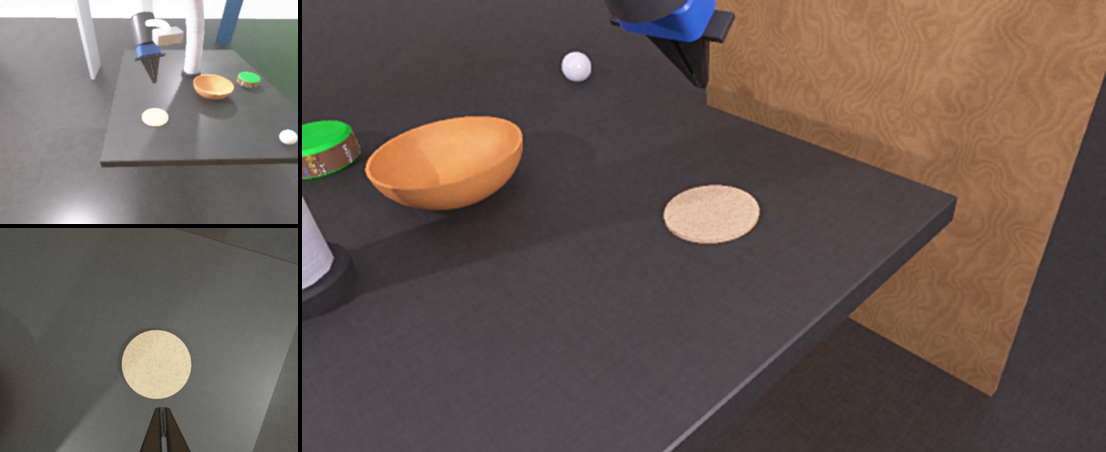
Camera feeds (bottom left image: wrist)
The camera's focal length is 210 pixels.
Along the viewing direction, how far away is the coaster at (156, 364)?
(A) 94 millimetres
(B) 57 millimetres
(C) 261 millimetres
(D) 157 millimetres
Answer:
C
Along the viewing direction, how far away is the spot at pixel (273, 321)?
(A) 257 millimetres
(B) 433 millimetres
Answer:
A
Along the viewing direction, how far away is the spot at pixel (243, 431)?
(A) 124 millimetres
(B) 575 millimetres
(C) 267 millimetres
Answer:
C
Along the viewing direction, how far away is the spot at pixel (86, 234)?
(A) 257 millimetres
(B) 139 millimetres
Answer:
A
Along the viewing direction, how far away is the spot at pixel (218, 280)?
(A) 256 millimetres
(B) 555 millimetres
Answer:
A
Along the viewing direction, how far away is the spot at pixel (51, 382)?
(A) 497 millimetres
(B) 271 millimetres
Answer:
B
Estimate how far the spot at pixel (86, 234) lies from the spot at pixel (51, 382) in the physical scene.
(A) 195 millimetres
(B) 380 millimetres
(C) 742 millimetres
Answer:
A
